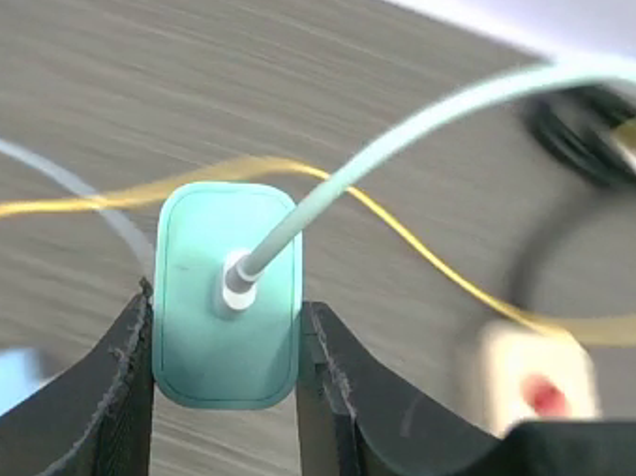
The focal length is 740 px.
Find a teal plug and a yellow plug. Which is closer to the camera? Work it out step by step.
Teal plug: at (226, 342), depth ~ 13.9 cm
Yellow plug: at (526, 373), depth ~ 31.3 cm
Compare the depths: 13.9 < 31.3
Closer to the camera: teal plug
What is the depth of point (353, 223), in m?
0.366
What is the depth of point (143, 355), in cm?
12.4
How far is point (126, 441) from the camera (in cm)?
10.3
